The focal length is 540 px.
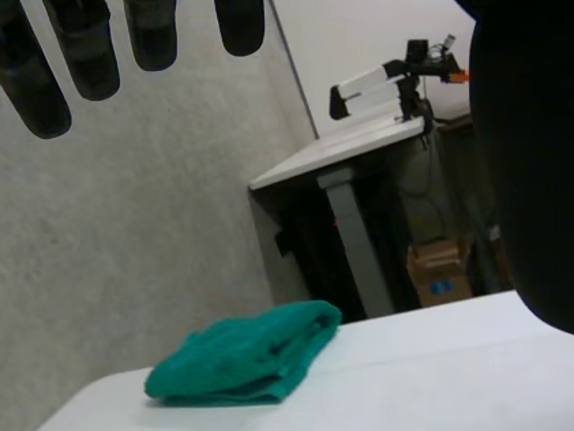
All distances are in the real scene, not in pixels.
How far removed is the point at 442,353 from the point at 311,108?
84.82 inches

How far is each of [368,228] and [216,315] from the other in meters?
0.654

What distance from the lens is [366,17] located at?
244.2cm

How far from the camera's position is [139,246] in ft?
3.754

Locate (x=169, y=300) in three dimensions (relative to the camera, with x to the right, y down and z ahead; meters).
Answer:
(-0.266, 0.194, 1.192)

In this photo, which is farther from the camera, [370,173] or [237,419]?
[370,173]

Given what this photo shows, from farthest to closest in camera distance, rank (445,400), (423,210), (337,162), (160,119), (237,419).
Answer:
(423,210)
(337,162)
(160,119)
(237,419)
(445,400)

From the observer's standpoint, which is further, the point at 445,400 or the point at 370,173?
the point at 370,173

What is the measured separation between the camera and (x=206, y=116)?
5.392 feet

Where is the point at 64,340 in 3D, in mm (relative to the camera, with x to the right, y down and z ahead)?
(-376, 211, 870)

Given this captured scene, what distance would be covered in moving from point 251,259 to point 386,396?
114.5 cm

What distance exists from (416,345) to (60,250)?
0.635 meters

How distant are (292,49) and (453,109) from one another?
0.796 meters

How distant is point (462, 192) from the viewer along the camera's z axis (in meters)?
2.286

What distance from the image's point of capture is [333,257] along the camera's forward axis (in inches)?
79.44

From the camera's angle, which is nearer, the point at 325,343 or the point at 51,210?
the point at 325,343

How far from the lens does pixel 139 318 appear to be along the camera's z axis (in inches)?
42.29

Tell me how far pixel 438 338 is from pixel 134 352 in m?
0.643

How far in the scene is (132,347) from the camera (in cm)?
102.5

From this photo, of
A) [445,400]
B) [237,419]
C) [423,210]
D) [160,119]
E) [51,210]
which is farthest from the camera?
[423,210]

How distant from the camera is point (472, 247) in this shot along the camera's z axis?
7.392 ft

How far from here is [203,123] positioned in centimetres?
160.9

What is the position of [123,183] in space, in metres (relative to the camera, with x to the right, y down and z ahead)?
(-0.356, -0.069, 1.151)
